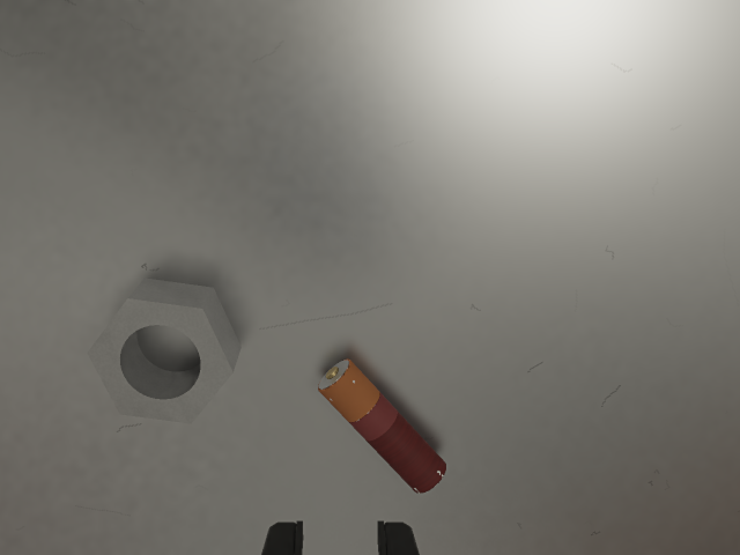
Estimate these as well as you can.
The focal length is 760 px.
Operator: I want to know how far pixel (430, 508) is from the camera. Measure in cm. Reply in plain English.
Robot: Pixel (430, 508) sits about 27.0 cm away.
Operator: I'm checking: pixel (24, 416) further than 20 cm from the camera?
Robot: yes
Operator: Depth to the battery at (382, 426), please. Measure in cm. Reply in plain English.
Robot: About 24.4 cm from the camera.
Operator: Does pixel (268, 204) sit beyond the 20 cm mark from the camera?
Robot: yes
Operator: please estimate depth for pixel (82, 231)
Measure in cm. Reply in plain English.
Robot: 23.6 cm.
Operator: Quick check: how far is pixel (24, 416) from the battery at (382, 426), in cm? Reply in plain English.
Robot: Straight line: 12.2 cm.
